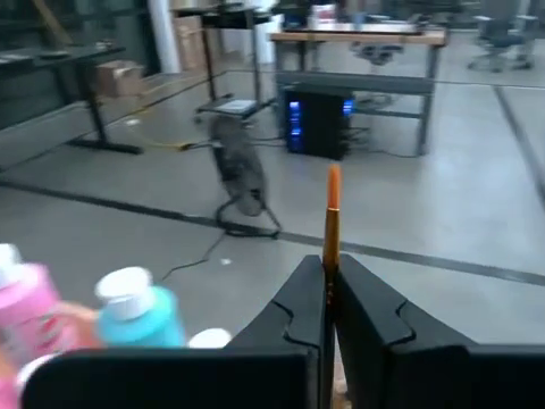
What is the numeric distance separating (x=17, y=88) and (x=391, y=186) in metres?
3.34

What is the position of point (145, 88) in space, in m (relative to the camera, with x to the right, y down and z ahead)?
(-1.509, -1.398, 4.501)

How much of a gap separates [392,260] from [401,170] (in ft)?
3.15

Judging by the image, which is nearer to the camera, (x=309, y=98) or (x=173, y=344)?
(x=173, y=344)

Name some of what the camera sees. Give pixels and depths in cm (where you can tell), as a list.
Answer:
- orange bristles (332, 183)
- shaft (328, 264): 9.6 cm

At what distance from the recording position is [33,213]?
2.24m

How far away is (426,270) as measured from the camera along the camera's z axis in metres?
1.63

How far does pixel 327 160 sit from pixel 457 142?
1.08m

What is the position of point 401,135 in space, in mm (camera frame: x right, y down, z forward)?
(1070, -569, 2979)

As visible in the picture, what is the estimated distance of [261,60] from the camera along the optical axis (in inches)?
135.01

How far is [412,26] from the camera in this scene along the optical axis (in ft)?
8.47

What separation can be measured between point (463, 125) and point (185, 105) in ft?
8.96

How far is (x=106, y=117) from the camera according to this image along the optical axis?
3.67 metres

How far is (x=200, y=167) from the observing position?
2.66 metres

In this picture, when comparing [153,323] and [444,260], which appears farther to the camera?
[444,260]

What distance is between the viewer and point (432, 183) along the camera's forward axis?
7.562 ft

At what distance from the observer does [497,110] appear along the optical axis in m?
3.41

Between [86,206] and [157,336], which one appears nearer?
[157,336]
